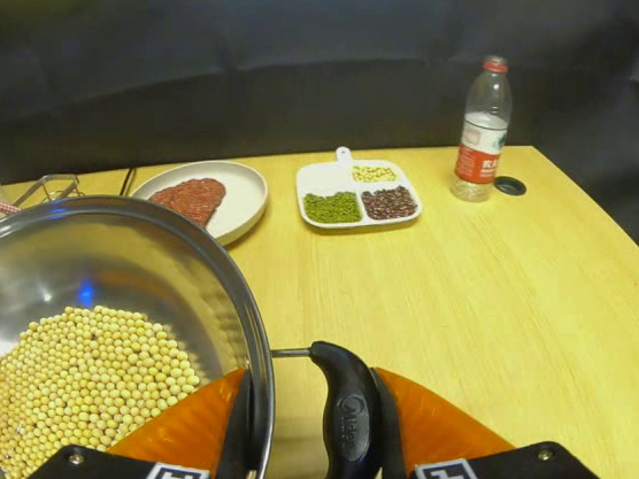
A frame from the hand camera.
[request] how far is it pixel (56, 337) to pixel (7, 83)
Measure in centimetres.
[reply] My estimate is 61.7 cm.
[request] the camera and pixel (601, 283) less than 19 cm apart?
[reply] no
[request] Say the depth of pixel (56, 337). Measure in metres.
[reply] It's 0.200 m away.
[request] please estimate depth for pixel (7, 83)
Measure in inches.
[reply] Maybe 17.4 in.
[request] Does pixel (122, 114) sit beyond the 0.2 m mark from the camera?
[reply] yes
